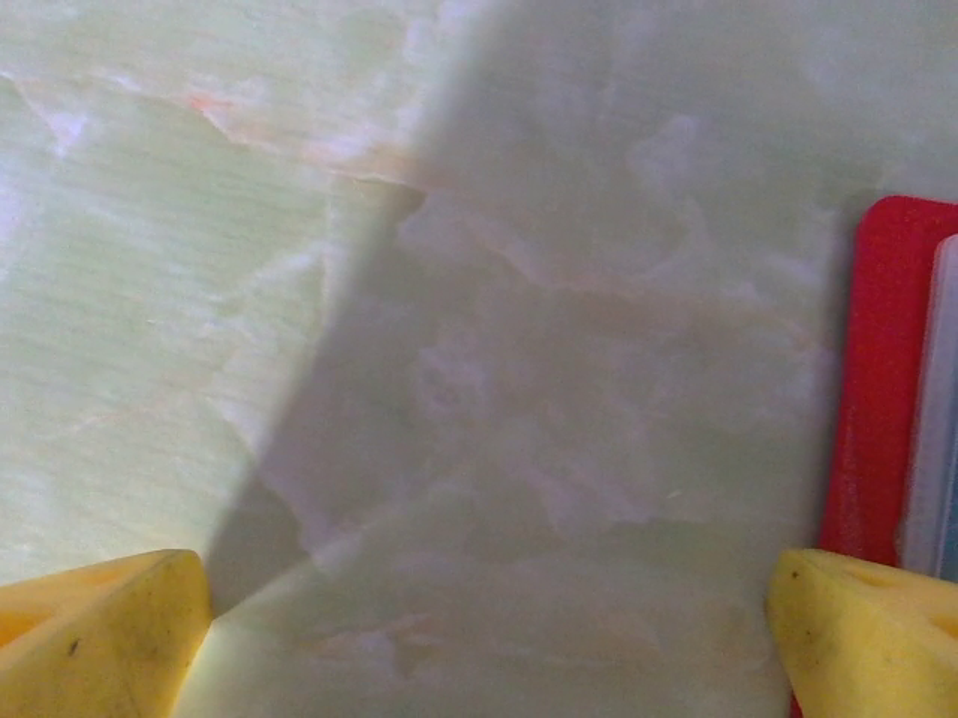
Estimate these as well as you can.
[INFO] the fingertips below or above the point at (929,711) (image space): Above.
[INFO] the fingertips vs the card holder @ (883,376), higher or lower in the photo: Lower.
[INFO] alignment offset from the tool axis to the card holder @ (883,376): Right 6.5 centimeters and up 2.3 centimeters.
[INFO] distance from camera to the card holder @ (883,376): 9.5 centimeters.
